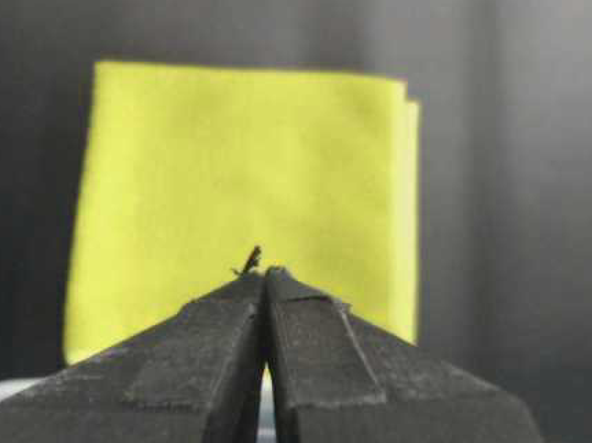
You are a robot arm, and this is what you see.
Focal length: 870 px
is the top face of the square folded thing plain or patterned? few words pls plain, no printed pattern
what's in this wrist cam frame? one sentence A yellow folded cloth lies on a dark grey surface, with the dark gripper fingers in front of it and a bit of something pale at the lower left.
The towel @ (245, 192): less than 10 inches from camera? Nope
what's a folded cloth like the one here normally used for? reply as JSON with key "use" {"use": "wiping or drying things"}
